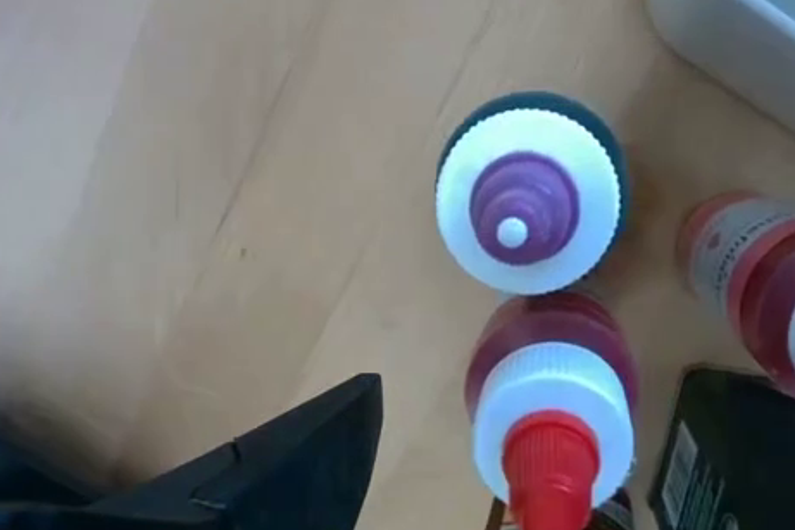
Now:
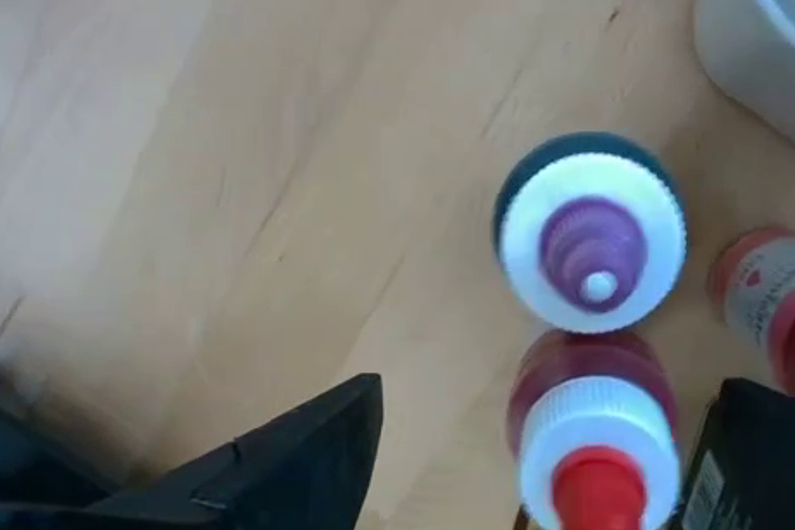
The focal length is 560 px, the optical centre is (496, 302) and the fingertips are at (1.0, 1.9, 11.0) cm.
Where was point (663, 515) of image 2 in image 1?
[618, 478]
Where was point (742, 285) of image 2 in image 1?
[704, 249]
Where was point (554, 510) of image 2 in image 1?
[504, 476]
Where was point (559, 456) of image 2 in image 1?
[510, 422]
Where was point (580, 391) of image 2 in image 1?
[529, 356]
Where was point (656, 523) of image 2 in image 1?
[611, 487]
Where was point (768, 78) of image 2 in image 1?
[717, 35]
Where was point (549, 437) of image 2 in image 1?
[498, 403]
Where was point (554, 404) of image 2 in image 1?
[503, 371]
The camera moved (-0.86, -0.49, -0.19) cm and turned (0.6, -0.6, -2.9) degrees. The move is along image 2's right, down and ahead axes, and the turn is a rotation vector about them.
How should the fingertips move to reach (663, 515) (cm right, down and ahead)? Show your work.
Same point in image 1: (618, 478)
Lens distortion: small
With the camera's turn undone = (618, 478) rotated by (-0.6, 0.6, 2.9) degrees = (615, 491)
Shift in x = 615 - 663 = -48 px
Pixels from centre = 615 - 496 = 119 px
Depth = (focal length × move right - pixels from centre × move ahead) / shift = (560 × (-0.86) - 119 × (-0.19)) / (-48) = (-481.6 - (-22.61)) / (-48) = -458.99 / (-48) = 9.6 cm
Right of the camera = (x - centre x) × depth / focal length = (663 - 496) × 9.6 / 560 = 2.9 cm
Down from the camera = (y - centre y) × depth / focal length = (515 - 302) × 9.6 / 560 = 3.7 cm
From the fingertips = (right, down, depth) - fingertips = (2.9, 3.7, 9.6) - (1.0, 1.9, 11.0) = (1.9, 1.8, -1.4) cm
Would closing now pinch that exact spot? maybe
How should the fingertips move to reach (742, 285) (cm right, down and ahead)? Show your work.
Same point in image 1: (704, 249)
Lens distortion: small
With the camera's turn undone = (704, 249) rotated by (-0.6, 0.6, 2.9) degrees = (713, 265)
Shift in x = 713 - 742 = -29 px
Pixels from centre = 713 - 496 = 217 px
Depth = (focal length × move right - pixels from centre × move ahead) / shift = (560 × (-0.86) - 217 × (-0.19)) / (-29) = (-481.6 - (-41.23)) / (-29) = -440.37 / (-29) = 15.2 cm
Right of the camera = (x - centre x) × depth / focal length = (742 - 496) × 15.2 / 560 = 6.7 cm
Down from the camera = (y - centre y) × depth / focal length = (285 - 302) × 15.2 / 560 = -0.5 cm
From the fingertips = (right, down, depth) - fingertips = (6.7, -0.5, 15.2) - (1.0, 1.9, 11.0) = (5.7, -2.4, 4.2) cm
Would closing now pinch that exact spot? no
